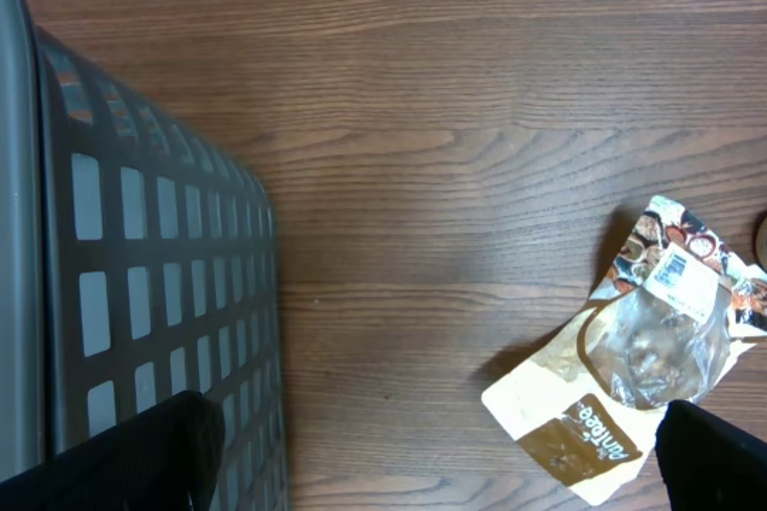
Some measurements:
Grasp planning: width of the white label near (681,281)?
4.9 centimetres.
